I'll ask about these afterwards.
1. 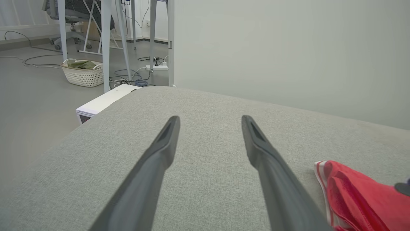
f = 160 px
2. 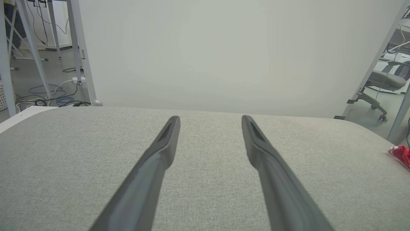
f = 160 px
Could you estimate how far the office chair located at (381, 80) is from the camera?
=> About 141 cm
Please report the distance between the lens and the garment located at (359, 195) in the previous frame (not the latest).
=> About 18 cm
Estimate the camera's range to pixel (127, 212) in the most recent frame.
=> About 5 cm
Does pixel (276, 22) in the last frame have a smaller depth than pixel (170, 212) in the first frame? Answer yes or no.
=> No
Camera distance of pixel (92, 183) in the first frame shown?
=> About 22 cm
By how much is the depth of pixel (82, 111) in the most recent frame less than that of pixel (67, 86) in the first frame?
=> 86 cm
